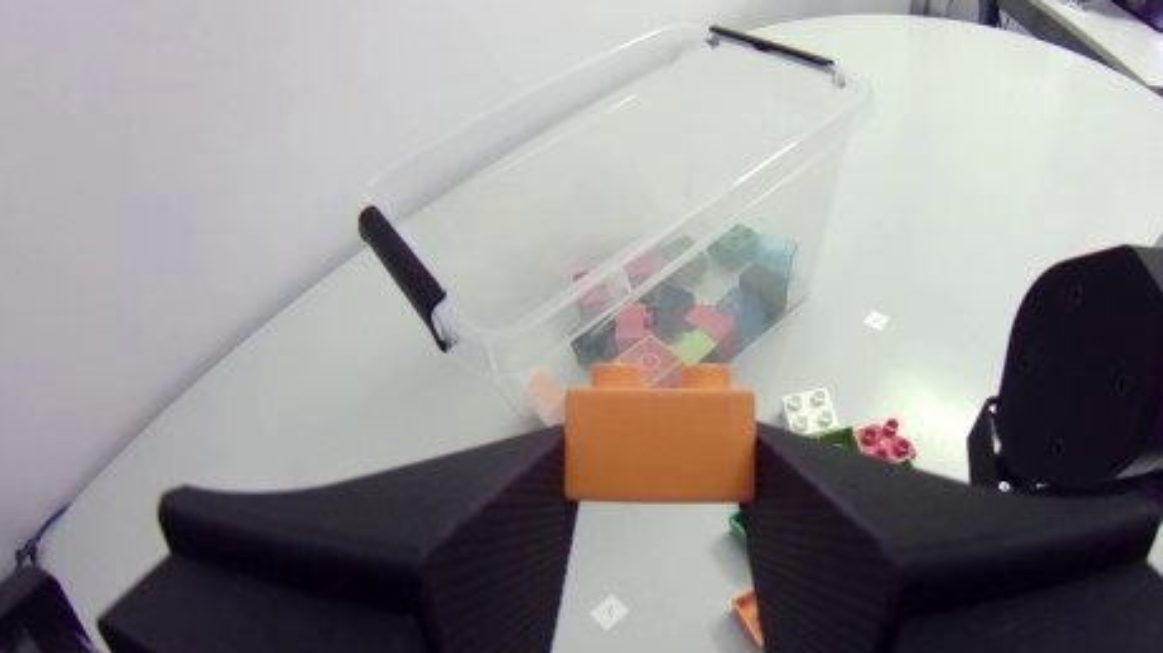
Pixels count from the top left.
width across the orange Duplo brick at [657, 439] ... 0.7 inches.
the container at [672, 137] → the orange Duplo brick at [657, 439] length ... 15.5 inches.
the orange Duplo brick at [657, 439] end-to-end length ... 1.2 inches.
